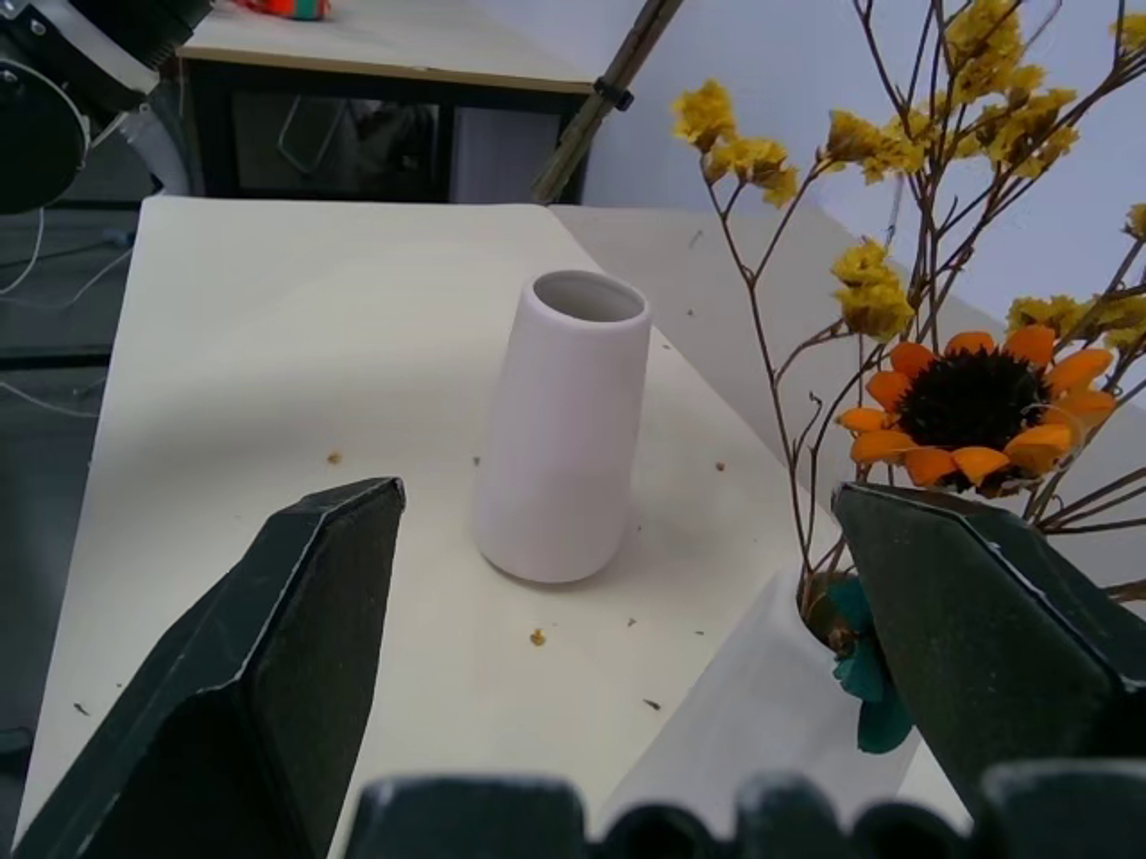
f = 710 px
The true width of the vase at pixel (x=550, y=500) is 6.6 cm.
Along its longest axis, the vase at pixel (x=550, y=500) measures 14.5 cm.
